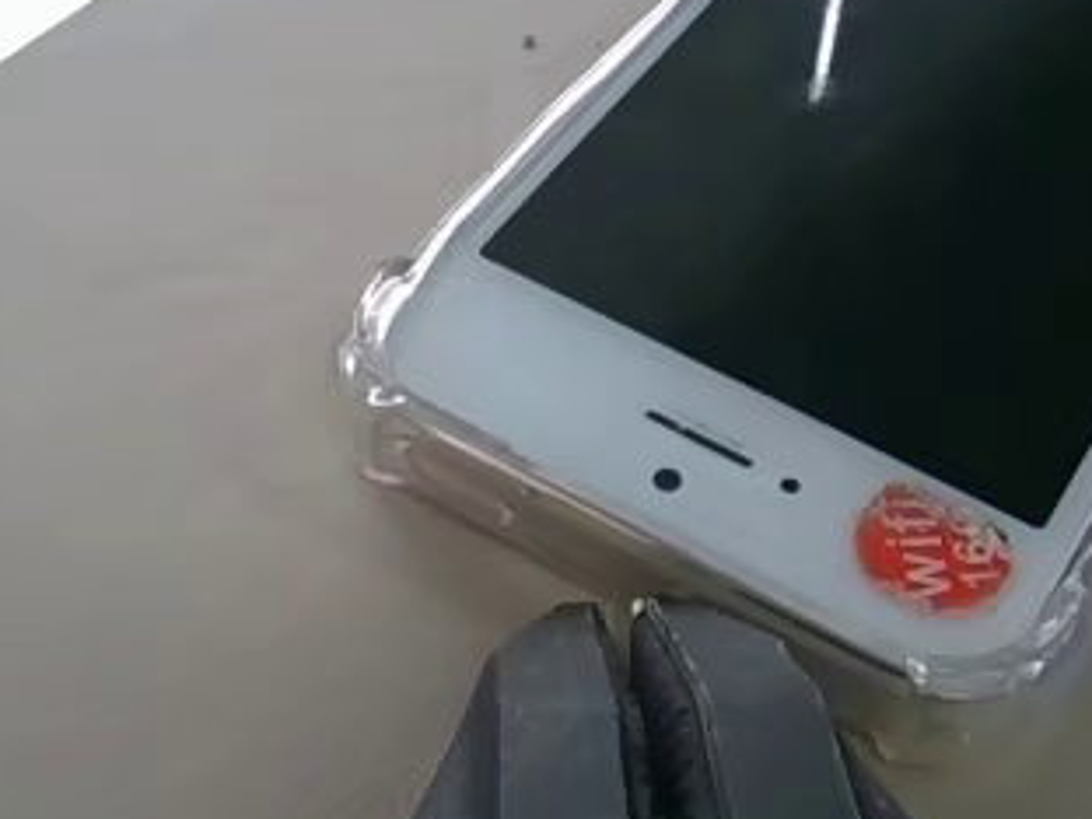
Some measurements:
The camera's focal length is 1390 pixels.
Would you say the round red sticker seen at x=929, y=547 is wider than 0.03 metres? No
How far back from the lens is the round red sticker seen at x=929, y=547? Around 106 millimetres
